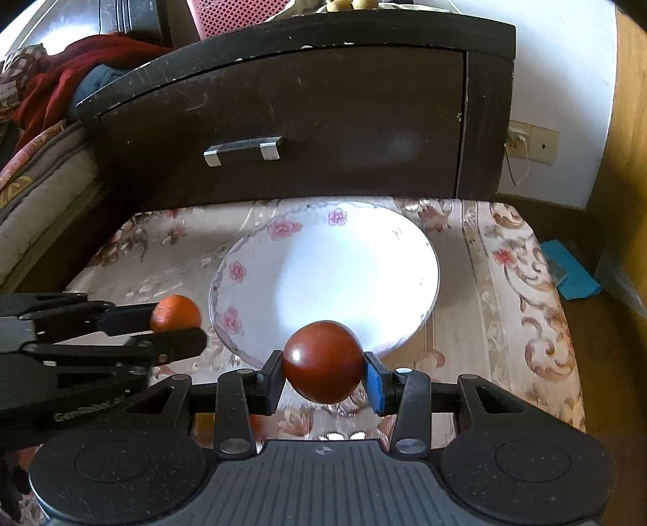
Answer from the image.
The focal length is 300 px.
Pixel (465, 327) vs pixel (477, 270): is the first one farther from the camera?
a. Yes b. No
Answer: b
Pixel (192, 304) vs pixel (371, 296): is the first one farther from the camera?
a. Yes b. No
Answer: b
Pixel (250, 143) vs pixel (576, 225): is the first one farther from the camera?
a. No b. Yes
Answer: a
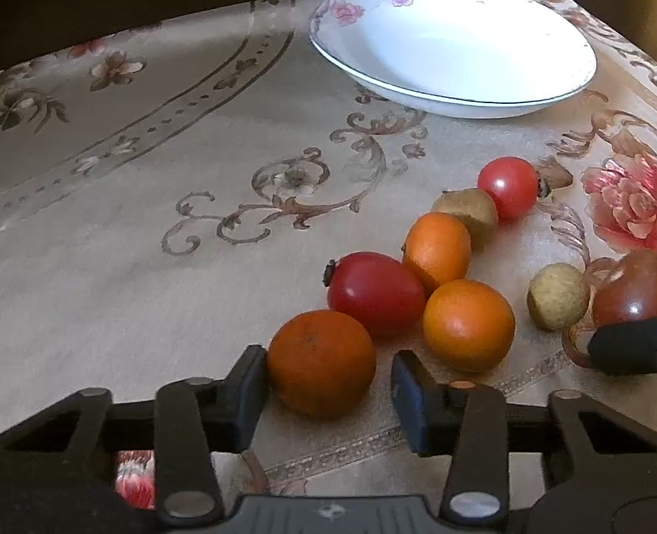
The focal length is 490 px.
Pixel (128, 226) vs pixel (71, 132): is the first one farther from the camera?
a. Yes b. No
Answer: b
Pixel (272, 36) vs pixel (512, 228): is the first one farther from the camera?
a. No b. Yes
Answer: b
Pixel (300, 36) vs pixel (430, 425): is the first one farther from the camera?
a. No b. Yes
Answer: b
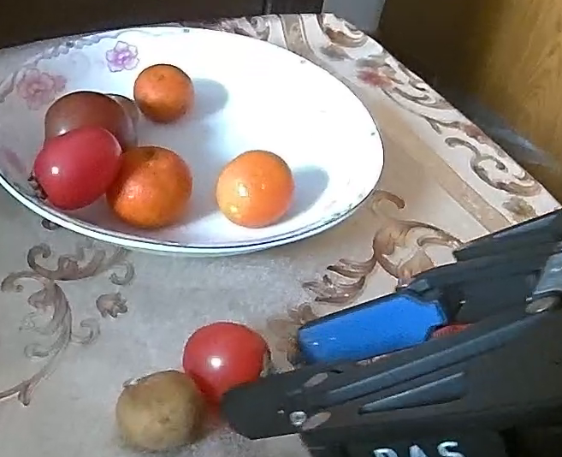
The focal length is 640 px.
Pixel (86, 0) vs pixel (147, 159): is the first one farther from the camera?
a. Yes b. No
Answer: a
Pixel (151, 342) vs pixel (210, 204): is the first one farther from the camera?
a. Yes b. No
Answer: b
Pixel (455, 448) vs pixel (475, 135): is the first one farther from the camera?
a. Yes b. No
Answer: b
